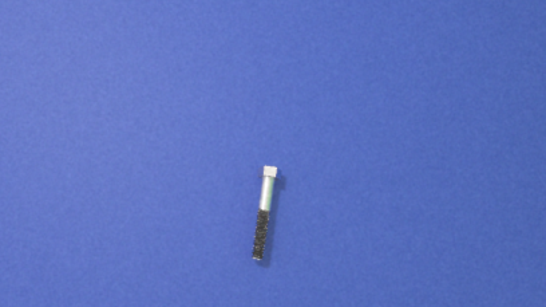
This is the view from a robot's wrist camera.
Out of the bolt seen at (264,207) and point (388,81), which one is the farther away? Reply in plain English.

Point (388,81) is farther.

Where along the depth axis is point (518,46), counting from the camera (centimeters)? Roughly is fine. Reply in plain English.

Depth: 28 cm.

Give me the depth of point (141,46). (Unit: centimeters) Roughly is fine. Reply in plain English.

It's roughly 26 cm from the lens.

So how far away from us is point (137,180) in this picture (centimeters)? Roughly is fine. Reply in plain English.

The camera is 23 cm from point (137,180).

Depth reading at point (189,73) (centimeters)? Roughly is fine. Reply in plain English.

It's about 26 cm away.

